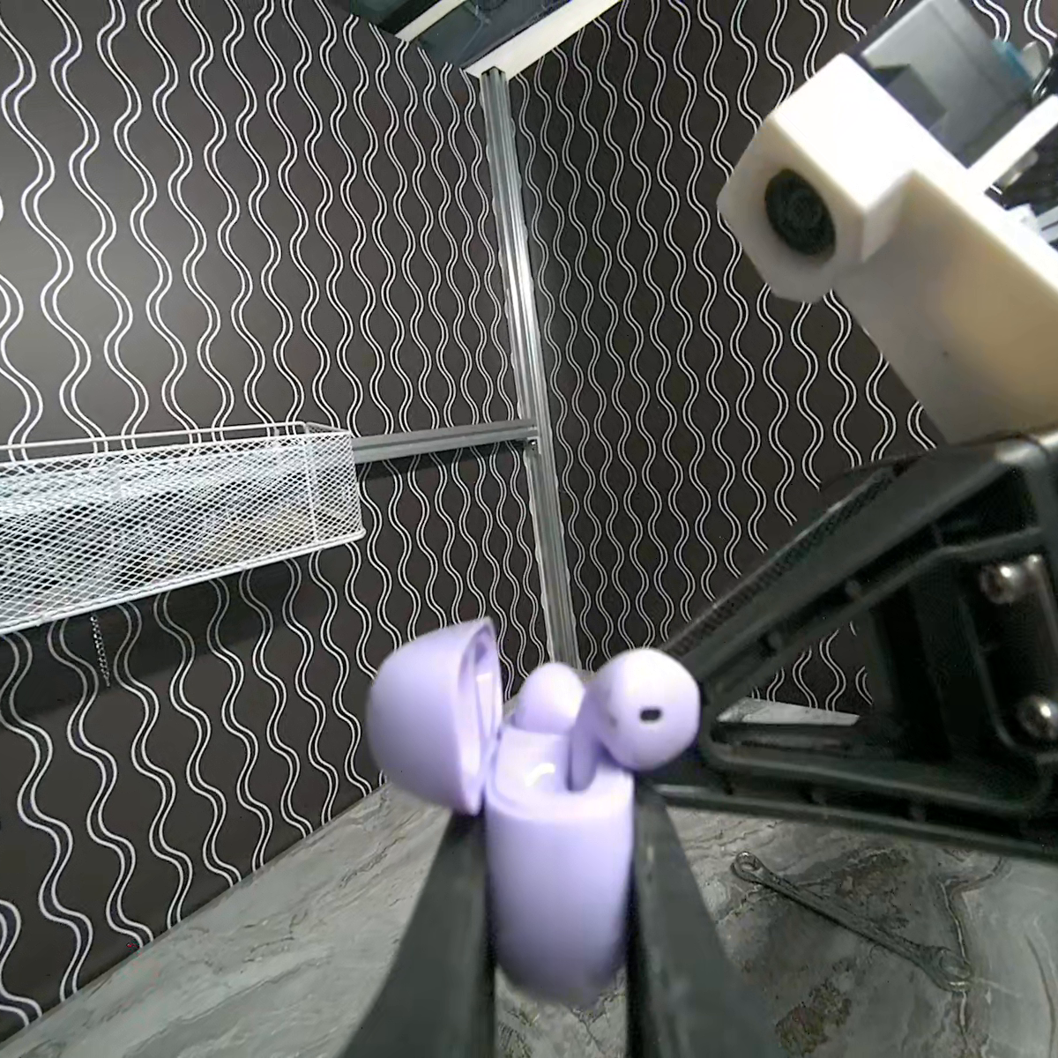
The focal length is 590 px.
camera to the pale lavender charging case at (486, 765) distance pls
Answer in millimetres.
84
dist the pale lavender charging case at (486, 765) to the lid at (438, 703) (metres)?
0.012
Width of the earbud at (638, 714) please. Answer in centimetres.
1.9
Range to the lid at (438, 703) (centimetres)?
8.0
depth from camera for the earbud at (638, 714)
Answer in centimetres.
8.3
